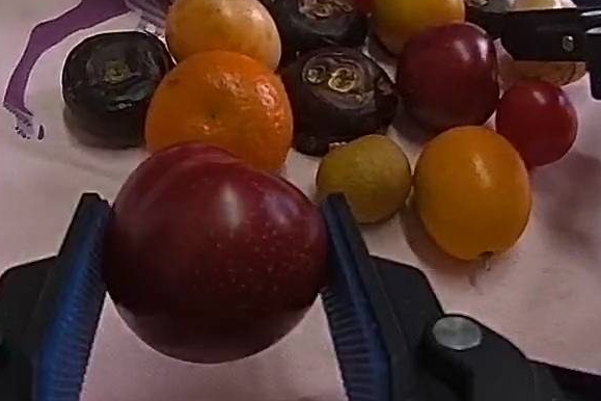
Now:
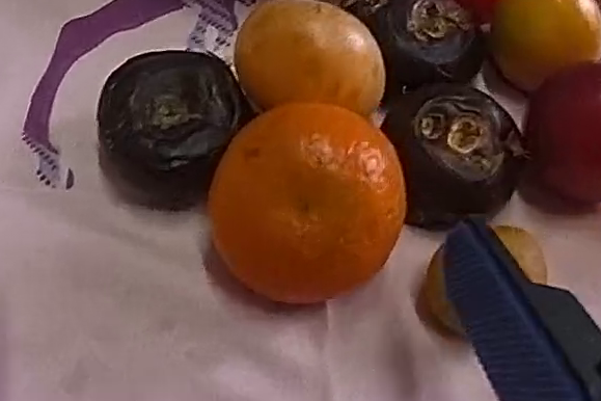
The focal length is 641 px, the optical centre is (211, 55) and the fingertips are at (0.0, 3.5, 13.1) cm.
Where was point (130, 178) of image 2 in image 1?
[87, 127]
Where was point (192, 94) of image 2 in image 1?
[133, 59]
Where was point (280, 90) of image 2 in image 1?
[195, 46]
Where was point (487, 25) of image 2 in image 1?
[370, 11]
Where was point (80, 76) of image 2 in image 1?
[48, 61]
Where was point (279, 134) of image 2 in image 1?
[193, 69]
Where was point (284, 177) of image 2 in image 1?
[197, 97]
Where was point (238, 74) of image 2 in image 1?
[167, 44]
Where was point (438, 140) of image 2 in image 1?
[321, 84]
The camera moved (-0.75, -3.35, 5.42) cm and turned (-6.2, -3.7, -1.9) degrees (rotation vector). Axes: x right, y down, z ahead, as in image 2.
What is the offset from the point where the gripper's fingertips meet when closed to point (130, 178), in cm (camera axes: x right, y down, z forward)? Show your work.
Match in image 1: (87, 127)
Lens distortion: small
Without the rotation = (87, 127) rotated by (6.2, 3.7, 1.9) degrees = (129, 54)
Disparity in y = 54 - 178 = -124 px
Pixels from centre = 54 - 55 = -1 px
Depth = (focal length · move down - pixels from centre · move ahead) / disparity = (641 · (-3.35) - (-1) · 5.42) / (-124) = (-2147.35 - (-5.42)) / (-124) = -2141.93 / (-124) = 17.3 cm
Right of the camera = (x - centre x) · depth / focal length = (130 - 211) · 17.3 / 641 = -2.2 cm
Down from the camera = (y - centre y) · depth / focal length = (178 - 55) · 17.3 / 641 = 3.3 cm
From the fingertips = (right, down, depth) - fingertips = (-2.2, 3.3, 17.3) - (0.0, 3.5, 13.1) = (-2.2, -0.2, 4.2) cm
Between the fingers? no
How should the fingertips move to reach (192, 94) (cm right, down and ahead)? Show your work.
Match in image 1: (133, 59)
Lens distortion: small
Without the rotation = (133, 59) rotated by (6.2, 3.7, 1.9) degrees = (176, -12)
Disparity in y = -12 - 94 = -106 px
Pixels from centre = -12 - 55 = -67 px
Depth = (focal length · move down - pixels from centre · move ahead) / disparity = (641 · (-3.35) - (-67) · 5.42) / (-106) = (-2147.35 - (-363.14)) / (-106) = -1784.21 / (-106) = 16.8 cm
Right of the camera = (x - centre x) · depth / focal length = (192 - 211) · 16.8 / 641 = -0.5 cm
Down from the camera = (y - centre y) · depth / focal length = (94 - 55) · 16.8 / 641 = 1.0 cm
From the fingertips = (right, down, depth) - fingertips = (-0.5, 1.0, 16.8) - (0.0, 3.5, 13.1) = (-0.5, -2.5, 3.7) cm
Between the fingers? no
